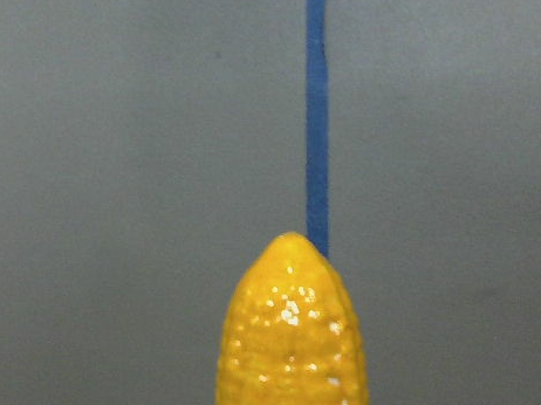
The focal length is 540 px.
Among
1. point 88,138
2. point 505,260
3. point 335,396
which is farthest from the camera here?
point 88,138

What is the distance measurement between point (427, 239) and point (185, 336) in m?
0.12

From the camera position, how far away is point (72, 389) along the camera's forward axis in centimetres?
25.4

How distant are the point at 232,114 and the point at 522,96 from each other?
12.7cm

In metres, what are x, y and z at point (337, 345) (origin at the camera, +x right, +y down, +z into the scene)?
(0.015, 0.031, 0.119)

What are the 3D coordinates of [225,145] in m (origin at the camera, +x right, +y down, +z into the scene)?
(-0.021, -0.027, 0.253)

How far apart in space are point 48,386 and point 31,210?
8.7 centimetres

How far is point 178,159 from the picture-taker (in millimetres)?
255

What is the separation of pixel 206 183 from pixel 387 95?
3.58 inches

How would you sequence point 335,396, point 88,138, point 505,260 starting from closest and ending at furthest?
1. point 335,396
2. point 505,260
3. point 88,138

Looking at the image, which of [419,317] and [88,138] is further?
[88,138]

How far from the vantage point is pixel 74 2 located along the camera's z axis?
0.27 metres

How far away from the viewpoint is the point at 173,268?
0.25 meters

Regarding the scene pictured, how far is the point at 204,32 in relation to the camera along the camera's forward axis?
0.26 metres

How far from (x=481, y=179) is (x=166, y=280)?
14.8 centimetres

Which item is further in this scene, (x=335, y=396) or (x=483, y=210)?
(x=483, y=210)

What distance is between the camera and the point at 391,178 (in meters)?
0.24

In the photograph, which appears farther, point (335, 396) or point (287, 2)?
point (287, 2)

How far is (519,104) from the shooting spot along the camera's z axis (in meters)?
0.24

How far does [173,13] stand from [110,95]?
5.0cm

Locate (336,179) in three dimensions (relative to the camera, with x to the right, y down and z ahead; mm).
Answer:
(30, -10, 246)

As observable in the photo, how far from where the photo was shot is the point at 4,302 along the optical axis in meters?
0.26

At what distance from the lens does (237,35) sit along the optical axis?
0.838 ft
